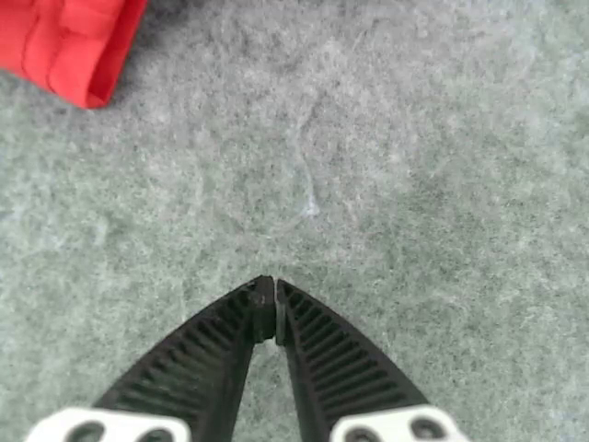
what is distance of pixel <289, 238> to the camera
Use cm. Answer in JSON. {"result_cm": 14.1}
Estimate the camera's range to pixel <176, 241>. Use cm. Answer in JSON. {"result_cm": 13.3}
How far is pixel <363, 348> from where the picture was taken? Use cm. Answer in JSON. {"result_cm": 9.7}
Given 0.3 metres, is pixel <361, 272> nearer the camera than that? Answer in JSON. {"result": true}
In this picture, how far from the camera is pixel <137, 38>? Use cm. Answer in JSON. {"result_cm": 13.5}
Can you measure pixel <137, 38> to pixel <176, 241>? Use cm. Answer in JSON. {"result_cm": 6.7}
